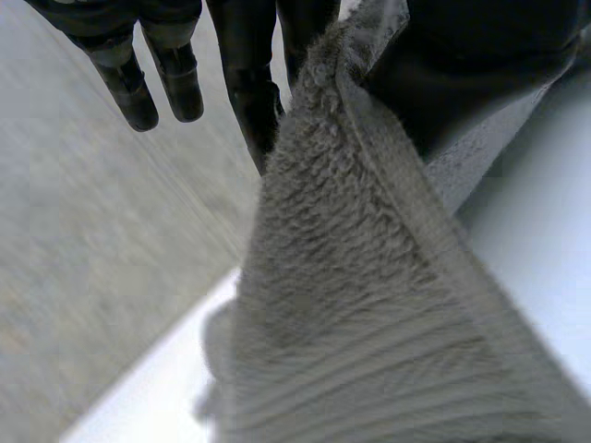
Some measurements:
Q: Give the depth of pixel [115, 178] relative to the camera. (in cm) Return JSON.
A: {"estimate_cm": 55.3}
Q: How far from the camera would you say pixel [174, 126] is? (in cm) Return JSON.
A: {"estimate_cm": 60.9}
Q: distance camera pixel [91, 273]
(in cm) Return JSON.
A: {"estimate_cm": 52.3}
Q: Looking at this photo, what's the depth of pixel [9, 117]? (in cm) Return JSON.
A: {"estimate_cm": 49.0}
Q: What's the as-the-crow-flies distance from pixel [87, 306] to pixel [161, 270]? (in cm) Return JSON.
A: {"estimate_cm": 11.2}
